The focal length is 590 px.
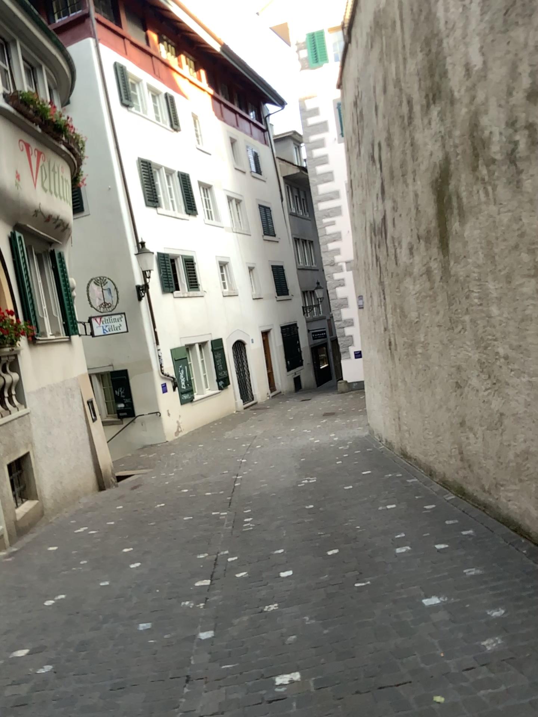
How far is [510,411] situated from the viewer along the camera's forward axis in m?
4.09

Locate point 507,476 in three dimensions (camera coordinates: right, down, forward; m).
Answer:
(1.71, 0.89, 4.23)

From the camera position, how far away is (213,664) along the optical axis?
3.02m

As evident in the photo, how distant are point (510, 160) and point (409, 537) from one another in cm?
278

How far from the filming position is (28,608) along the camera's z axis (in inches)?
171

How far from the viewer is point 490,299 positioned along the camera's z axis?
413 cm

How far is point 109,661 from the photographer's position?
327 cm

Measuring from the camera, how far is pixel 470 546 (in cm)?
411

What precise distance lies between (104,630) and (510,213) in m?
3.59

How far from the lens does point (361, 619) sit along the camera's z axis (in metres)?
3.23

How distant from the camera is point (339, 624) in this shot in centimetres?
322

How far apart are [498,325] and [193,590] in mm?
2851

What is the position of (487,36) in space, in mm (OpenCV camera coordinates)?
(1344, -1922, 3631)

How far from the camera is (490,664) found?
8.37 feet

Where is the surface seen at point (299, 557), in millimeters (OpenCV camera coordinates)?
(247, 1590, 4566)
